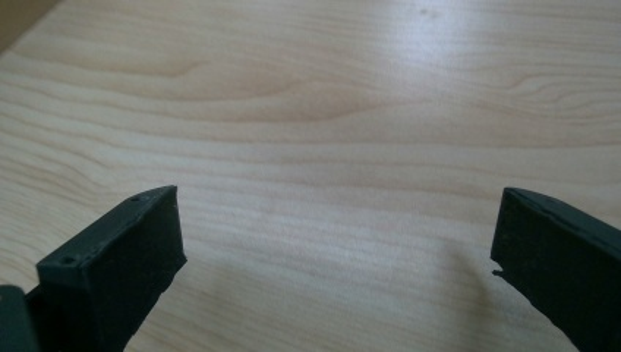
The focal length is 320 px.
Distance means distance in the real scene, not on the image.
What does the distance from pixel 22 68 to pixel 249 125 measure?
13.1cm

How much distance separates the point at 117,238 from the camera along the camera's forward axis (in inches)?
2.43

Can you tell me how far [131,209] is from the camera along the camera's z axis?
0.233 ft

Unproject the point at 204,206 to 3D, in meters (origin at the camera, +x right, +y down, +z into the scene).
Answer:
(-0.040, 0.012, 0.121)

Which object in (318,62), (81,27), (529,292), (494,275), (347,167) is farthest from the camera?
(81,27)

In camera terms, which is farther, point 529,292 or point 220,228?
point 220,228

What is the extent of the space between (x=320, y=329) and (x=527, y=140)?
109 millimetres

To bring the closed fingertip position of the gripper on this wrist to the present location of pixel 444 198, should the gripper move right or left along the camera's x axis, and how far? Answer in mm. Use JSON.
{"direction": "right", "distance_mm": 41}

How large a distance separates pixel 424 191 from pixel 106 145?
0.13 m

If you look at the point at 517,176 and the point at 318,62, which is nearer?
the point at 517,176

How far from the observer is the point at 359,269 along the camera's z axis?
10.7cm

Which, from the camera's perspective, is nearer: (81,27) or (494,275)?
(494,275)

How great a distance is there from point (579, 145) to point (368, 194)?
8.6 cm

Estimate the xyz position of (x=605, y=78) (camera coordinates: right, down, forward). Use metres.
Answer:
(0.131, -0.043, 0.140)

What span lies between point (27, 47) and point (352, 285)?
0.21m

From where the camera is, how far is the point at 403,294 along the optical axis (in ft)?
0.34

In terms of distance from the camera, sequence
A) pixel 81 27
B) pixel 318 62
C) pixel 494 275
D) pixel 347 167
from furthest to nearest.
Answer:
pixel 81 27 > pixel 318 62 > pixel 347 167 > pixel 494 275

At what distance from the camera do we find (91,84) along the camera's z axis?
6.21 inches

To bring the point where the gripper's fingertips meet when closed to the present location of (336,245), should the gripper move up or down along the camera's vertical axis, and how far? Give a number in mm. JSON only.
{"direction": "down", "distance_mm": 18}

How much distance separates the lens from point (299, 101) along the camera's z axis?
144 millimetres

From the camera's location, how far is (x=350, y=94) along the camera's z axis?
0.474 feet

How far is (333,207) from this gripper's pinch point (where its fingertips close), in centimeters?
0.8

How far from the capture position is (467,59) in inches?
5.94

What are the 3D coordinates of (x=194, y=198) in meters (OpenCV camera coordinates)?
(-0.045, 0.009, 0.123)

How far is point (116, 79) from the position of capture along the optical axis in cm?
15.8

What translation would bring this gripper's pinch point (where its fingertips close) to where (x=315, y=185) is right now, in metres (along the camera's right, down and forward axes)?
(-0.007, -0.003, 0.011)
